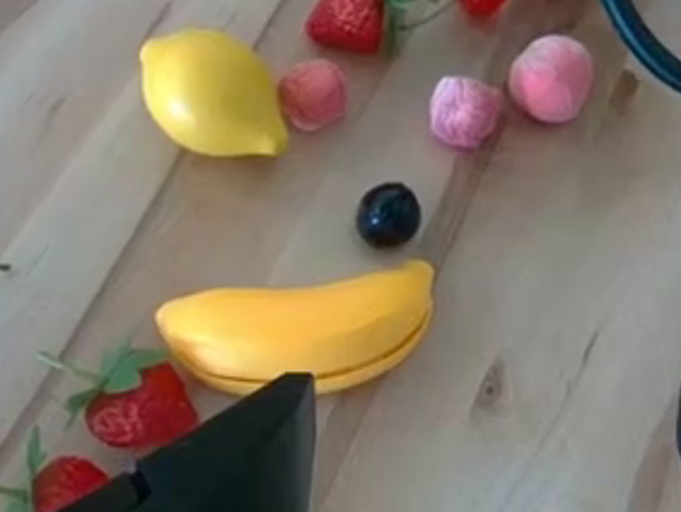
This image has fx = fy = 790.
Query: To crop the lemon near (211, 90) out of this picture while leaving the banana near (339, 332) in, which edge, left or right, should the crop come from?
Result: left
Query: If I'm facing the camera, should I look to my right or left of the lemon to find the banana?
Result: left
Query: Sorting by position in the frame with the highest in the image listed first, which of the lemon or the banana comes first?
Result: the lemon
